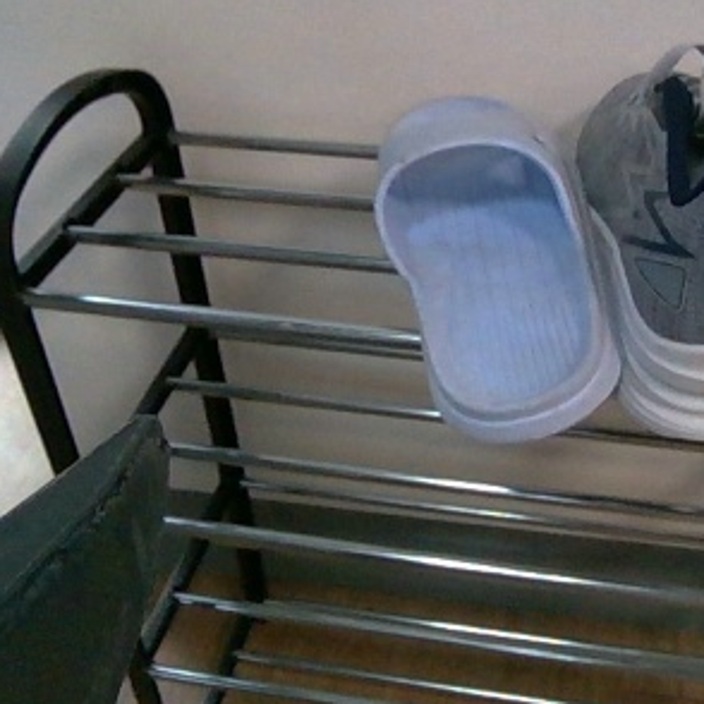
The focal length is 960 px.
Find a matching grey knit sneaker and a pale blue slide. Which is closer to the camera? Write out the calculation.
Matching grey knit sneaker: at (695, 197), depth ≈ 35.2 cm
Pale blue slide: at (477, 204), depth ≈ 50.0 cm
Depths: 35.2 < 50.0
Closer to the camera: matching grey knit sneaker
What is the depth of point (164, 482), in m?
0.10
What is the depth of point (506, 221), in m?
0.49
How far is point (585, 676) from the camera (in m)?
0.91
